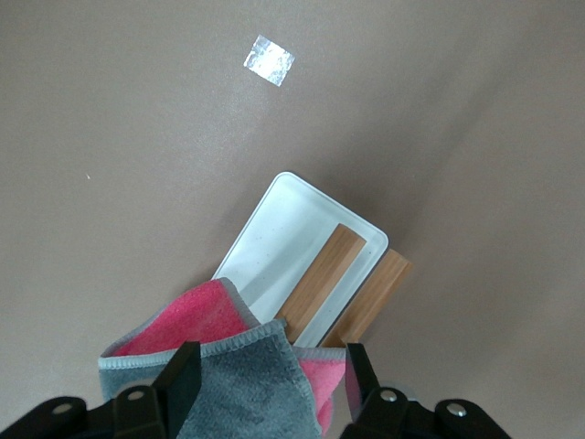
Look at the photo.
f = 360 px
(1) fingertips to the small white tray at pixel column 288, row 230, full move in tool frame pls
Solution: right: 0.005 meters, then up: 0.047 meters, then forward: 0.120 meters
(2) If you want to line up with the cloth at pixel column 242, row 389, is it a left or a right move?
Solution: left
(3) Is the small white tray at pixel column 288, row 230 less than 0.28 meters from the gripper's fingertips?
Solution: yes
